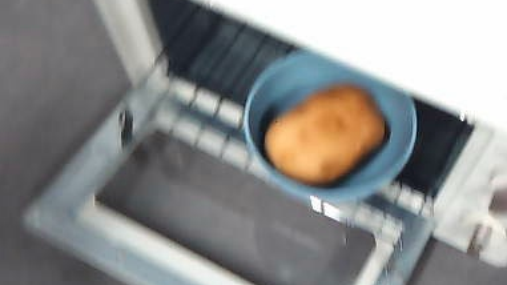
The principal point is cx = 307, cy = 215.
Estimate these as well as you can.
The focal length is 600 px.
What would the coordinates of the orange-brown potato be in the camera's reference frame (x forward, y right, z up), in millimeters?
(402, 8, 50)
